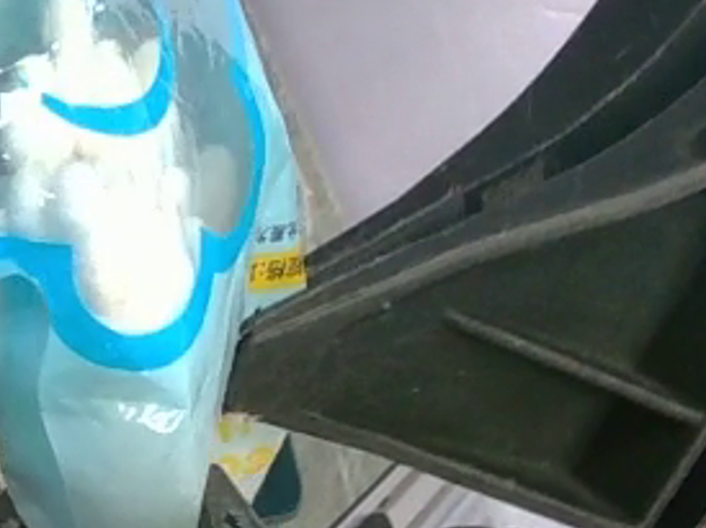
Between the surface at (199, 369) and the surface at (398, 37), the one closer to the camera is the surface at (199, 369).
The surface at (431, 423) appears at a camera distance of 160 mm.
The camera's distance to the surface at (34, 258) comes out to 99 mm.
The depth of the surface at (261, 433) is 158 mm.
The distance from the camera to the surface at (591, 197) is 155 mm.
From where the picture was taken, the surface at (315, 328) is about 142 mm away.
